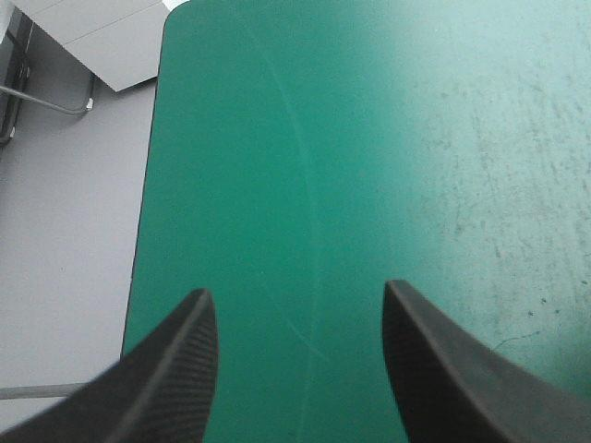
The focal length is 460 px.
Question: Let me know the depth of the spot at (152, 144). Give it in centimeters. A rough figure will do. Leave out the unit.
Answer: 53

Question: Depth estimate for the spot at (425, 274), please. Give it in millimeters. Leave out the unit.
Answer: 369

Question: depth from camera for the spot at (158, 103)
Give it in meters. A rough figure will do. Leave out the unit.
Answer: 0.55

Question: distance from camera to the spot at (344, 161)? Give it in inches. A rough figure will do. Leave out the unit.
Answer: 17

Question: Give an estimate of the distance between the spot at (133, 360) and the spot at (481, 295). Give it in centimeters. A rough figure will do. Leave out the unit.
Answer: 32

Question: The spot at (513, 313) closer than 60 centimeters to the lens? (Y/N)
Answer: Y.

